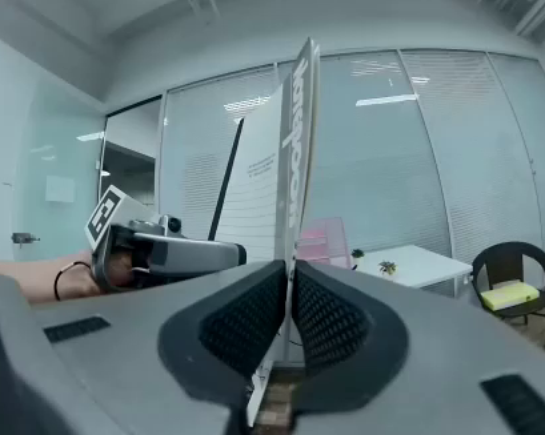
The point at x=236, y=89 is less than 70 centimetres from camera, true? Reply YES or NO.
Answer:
NO
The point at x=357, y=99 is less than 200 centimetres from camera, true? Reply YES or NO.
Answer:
YES
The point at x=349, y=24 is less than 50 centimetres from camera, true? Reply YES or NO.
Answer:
NO
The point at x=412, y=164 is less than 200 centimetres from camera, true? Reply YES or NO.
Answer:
YES
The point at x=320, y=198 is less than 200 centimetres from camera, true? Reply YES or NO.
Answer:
YES
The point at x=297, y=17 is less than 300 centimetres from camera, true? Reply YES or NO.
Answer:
YES
